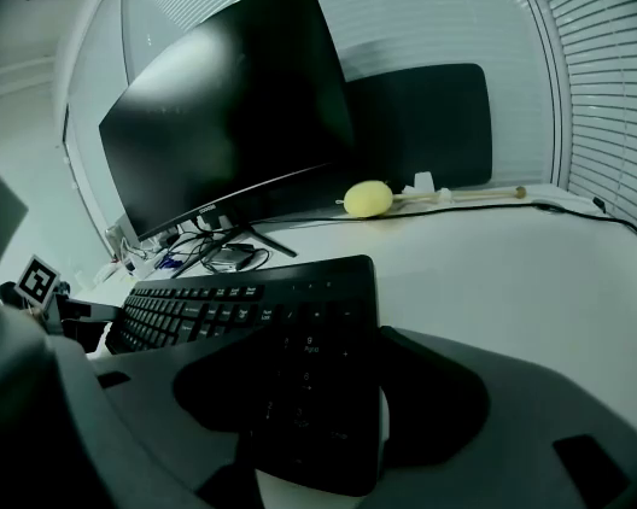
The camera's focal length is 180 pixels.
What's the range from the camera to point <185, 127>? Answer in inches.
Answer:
around 9.7 inches
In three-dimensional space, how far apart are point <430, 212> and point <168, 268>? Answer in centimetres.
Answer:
around 59.8 centimetres
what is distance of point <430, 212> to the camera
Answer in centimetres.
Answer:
around 27.5 centimetres
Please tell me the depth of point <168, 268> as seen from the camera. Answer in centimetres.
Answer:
around 39.7 centimetres
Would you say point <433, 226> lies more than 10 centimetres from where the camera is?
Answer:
yes
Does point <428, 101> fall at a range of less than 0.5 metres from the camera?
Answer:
yes
